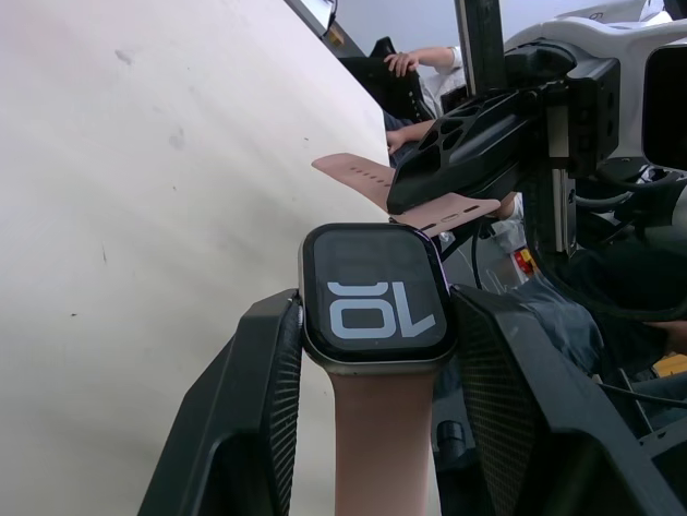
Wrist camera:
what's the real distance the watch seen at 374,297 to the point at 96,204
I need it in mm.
142
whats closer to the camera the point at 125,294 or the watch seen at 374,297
watch seen at 374,297
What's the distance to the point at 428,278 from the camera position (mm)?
102
